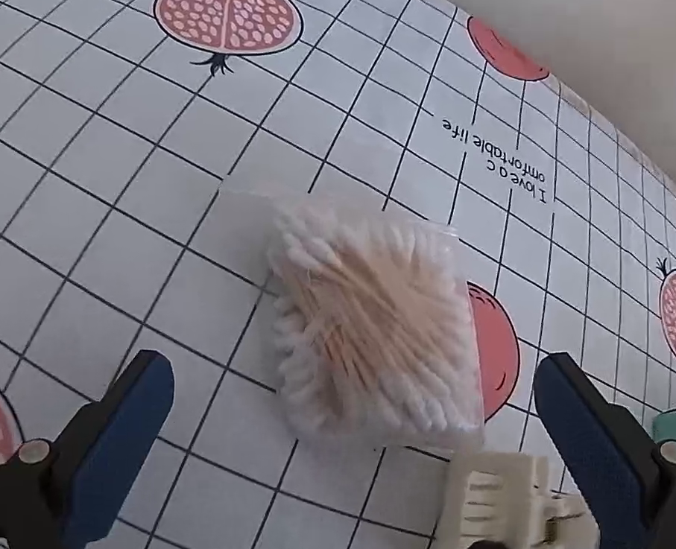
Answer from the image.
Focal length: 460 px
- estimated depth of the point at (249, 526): 124 millimeters
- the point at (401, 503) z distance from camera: 143 millimeters
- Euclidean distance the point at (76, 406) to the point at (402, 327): 101 millimeters
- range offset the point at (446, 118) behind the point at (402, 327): 82 millimeters
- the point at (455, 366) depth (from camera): 134 millimeters
